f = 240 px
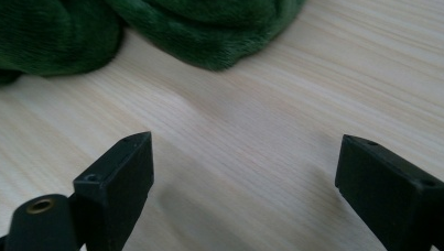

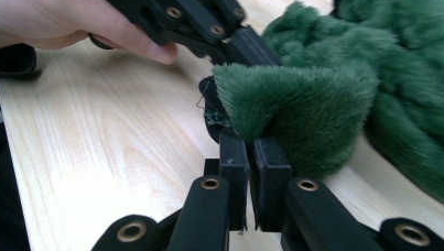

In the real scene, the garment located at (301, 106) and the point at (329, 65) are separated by 5.4 cm, point to point.
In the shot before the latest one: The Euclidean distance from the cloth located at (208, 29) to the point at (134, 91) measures 5.4 cm.
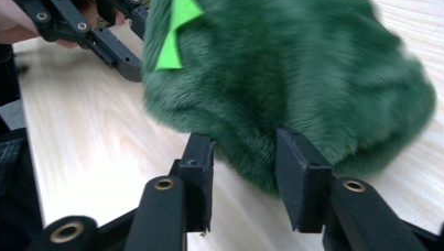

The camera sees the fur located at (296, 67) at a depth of 12.0 cm.
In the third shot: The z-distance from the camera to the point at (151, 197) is 6.2 cm.
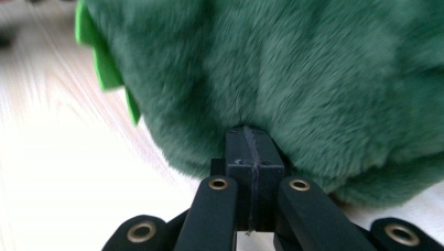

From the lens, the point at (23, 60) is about 21.3 cm away.
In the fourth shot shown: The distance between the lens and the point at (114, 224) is 12.4 cm.
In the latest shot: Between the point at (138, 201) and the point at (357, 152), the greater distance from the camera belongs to the point at (138, 201).
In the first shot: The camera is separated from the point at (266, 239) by 9.9 cm.
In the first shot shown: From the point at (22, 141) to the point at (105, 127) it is 4.2 cm.
